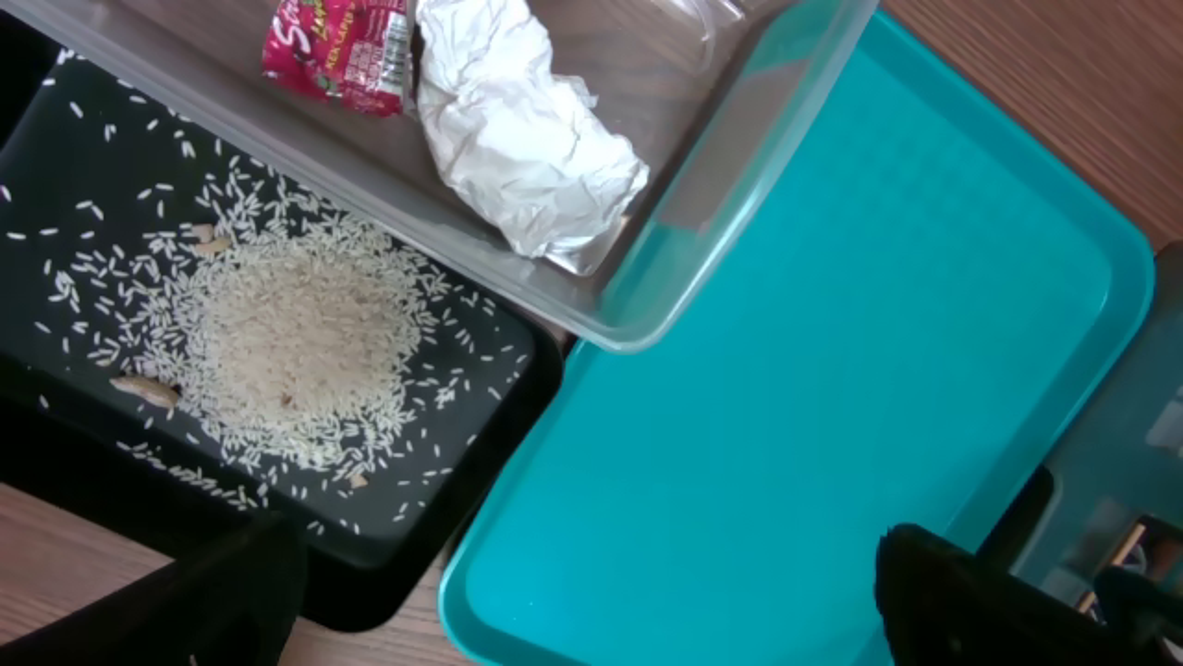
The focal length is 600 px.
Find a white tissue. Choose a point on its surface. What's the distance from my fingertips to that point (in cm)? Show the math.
Where the fingertips would meet: at (588, 547), depth ≈ 9.5 cm
White tissue: at (548, 174), depth ≈ 25.7 cm
Forward = object depth - fingertip depth = 25.7 - 9.5 = 16.2 cm
Right of the fingertips ≈ -1.9 cm
Down from the fingertips ≈ -10.2 cm
Distance = √(forward² + right² + down²) = √(16.2² + (-1.9)² + (-10.2)²) = 19.2 cm
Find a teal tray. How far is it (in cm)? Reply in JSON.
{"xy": [877, 369], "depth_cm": 36.2}
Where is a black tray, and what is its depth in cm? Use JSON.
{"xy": [71, 163], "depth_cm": 26.3}
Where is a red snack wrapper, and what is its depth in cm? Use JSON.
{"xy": [339, 39], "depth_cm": 25.6}
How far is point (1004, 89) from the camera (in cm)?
33.7
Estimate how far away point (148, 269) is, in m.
0.277
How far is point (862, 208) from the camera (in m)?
0.337
